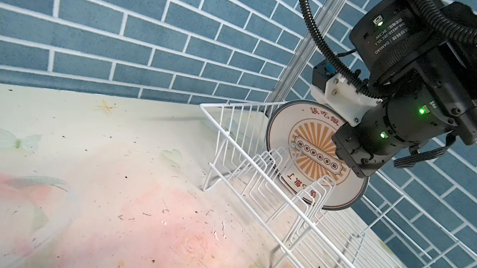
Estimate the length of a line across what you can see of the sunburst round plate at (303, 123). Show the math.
True size ~ 19.0 cm
Edges: (293, 101), (336, 209)
Apparent size = sqrt((336 - 293)**2 + (209 - 101)**2) = 116 px
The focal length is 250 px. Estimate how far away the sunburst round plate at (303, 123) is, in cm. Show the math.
Distance from the camera = focal length * true size / apparent size = 250 * 19.0 / 116 = 40.9 cm
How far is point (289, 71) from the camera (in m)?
0.749
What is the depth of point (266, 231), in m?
0.405
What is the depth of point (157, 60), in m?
0.495
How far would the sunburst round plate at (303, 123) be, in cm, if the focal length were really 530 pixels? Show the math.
Distance from the camera = focal length * true size / apparent size = 530 * 19.0 / 116 = 86.8 cm
